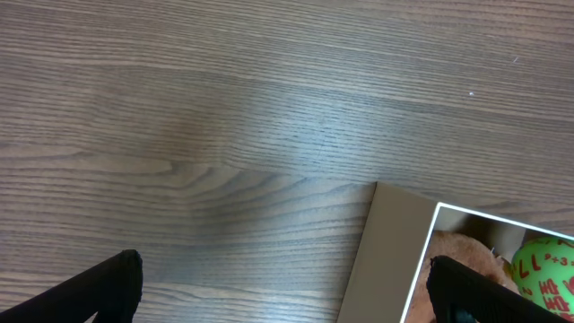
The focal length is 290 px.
> Distance from the jaw tips to the green numbered ball near (543, 261) along the approach axis? No need to be exact.
Approximately 98 mm
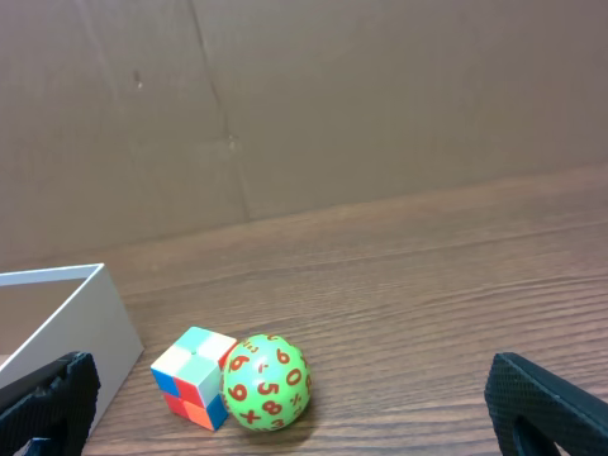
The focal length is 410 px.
> Distance from the jaw tips to the colourful puzzle cube near (186, 369) along the approach axis? No need to be exact.
Approximately 161 mm
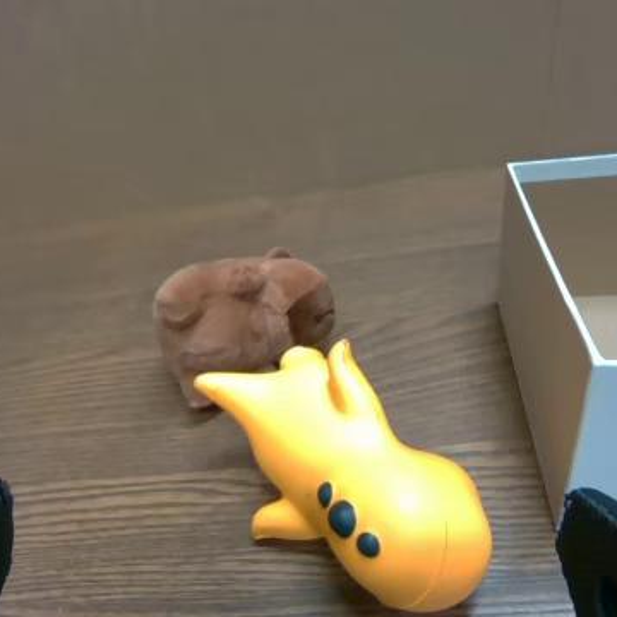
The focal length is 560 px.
> Distance from the jaw tips to the large orange toy near (383, 497) along the approach axis? No need to be exact.
Approximately 82 mm
